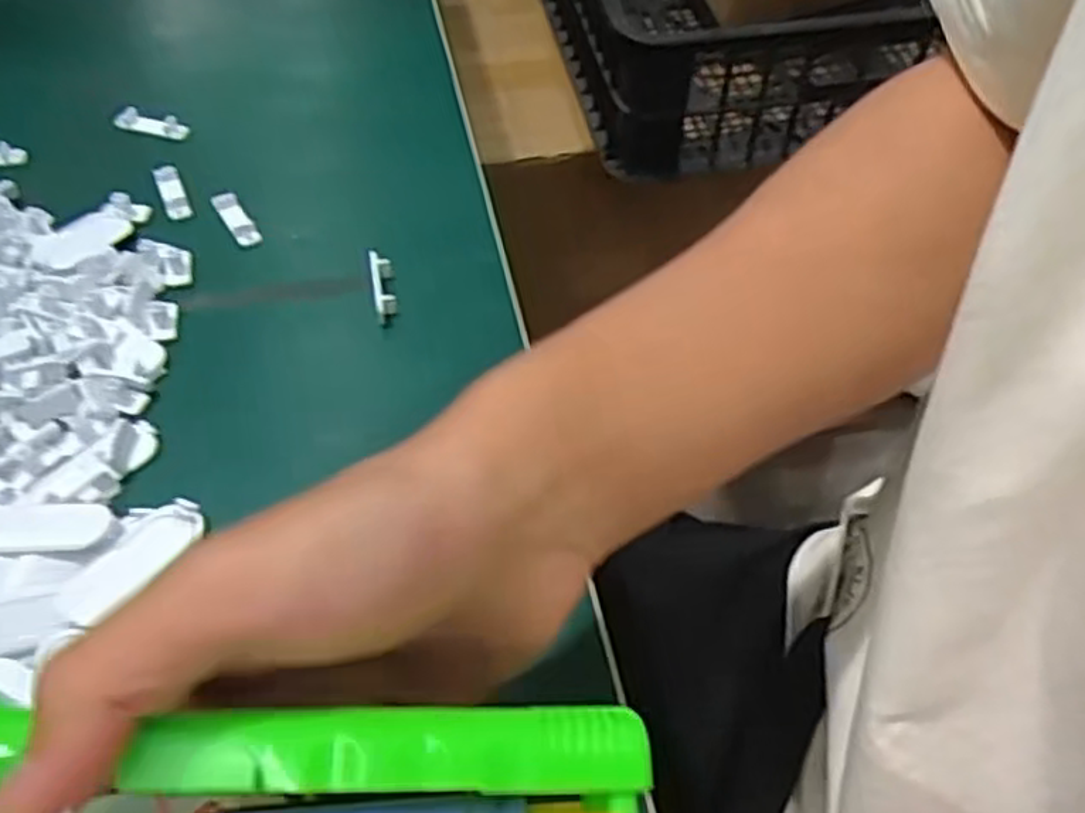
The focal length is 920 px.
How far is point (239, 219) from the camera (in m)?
0.411
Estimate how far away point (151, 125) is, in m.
0.452
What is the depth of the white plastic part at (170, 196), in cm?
42.2
